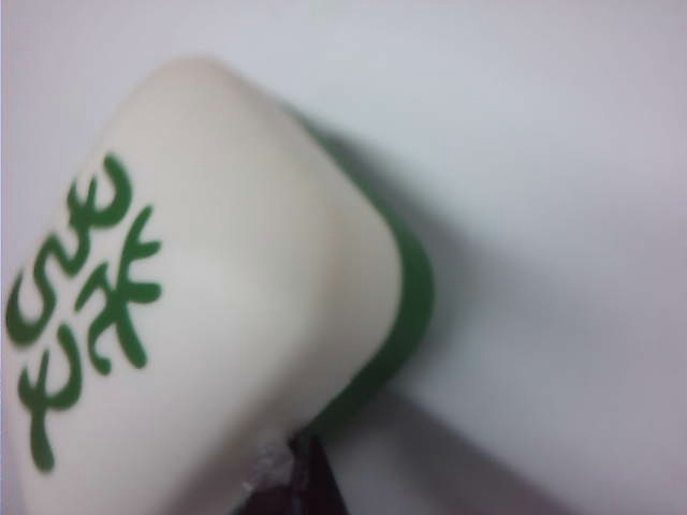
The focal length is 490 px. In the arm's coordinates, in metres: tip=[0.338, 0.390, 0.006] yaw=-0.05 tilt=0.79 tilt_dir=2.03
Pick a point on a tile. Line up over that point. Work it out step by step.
Tile: pixel (203, 299)
Going straight down, the gripper lands at: (402, 403)
Gap right in the image ≈ -0.011 m
Gap up in the image ≈ 0.028 m
Image right, in the arm's axes = (cos(yaw), sin(yaw)) = (cos(-0.05), sin(-0.05)) = (0.999, -0.050)
Image up, in the arm's axes = (-sin(yaw), cos(yaw)) = (0.050, 0.999)
Move = gap right × image right + gap up × image up = -0.011 × (0.999, -0.050) + 0.028 × (0.050, 0.999) = (-0.010, 0.029) m
Goal = tip + move = (0.338, 0.390) + (-0.010, 0.029) = (0.328, 0.419) m
Length of the move = √((-0.010)² + 0.029²) = 0.031 m
Lined up before moving (within 0.02 m)? 0.031 ≥ 0.02, so no
